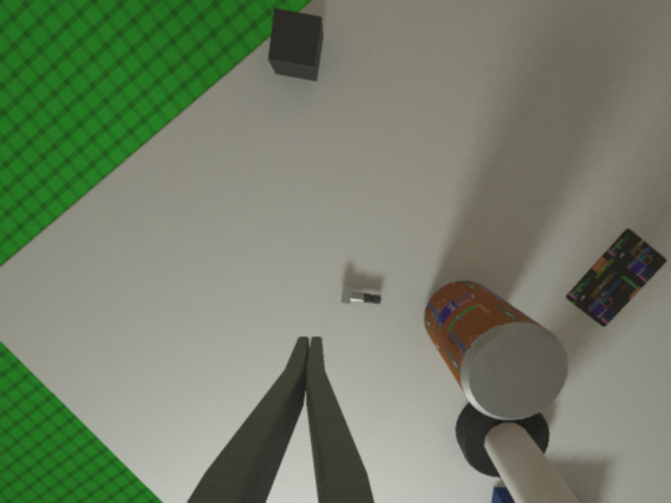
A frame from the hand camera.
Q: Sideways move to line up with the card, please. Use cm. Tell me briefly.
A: Approximately 28.4 centimetres right.
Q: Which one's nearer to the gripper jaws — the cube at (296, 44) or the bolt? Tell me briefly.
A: It would be the bolt.
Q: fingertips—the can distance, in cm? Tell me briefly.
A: Distance is 14.6 centimetres.
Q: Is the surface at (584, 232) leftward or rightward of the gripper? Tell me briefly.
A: Right, as far as I can tell.
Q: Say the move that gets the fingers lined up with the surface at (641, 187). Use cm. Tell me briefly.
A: Shift 29.4 centimetres right and 7.7 centimetres up.
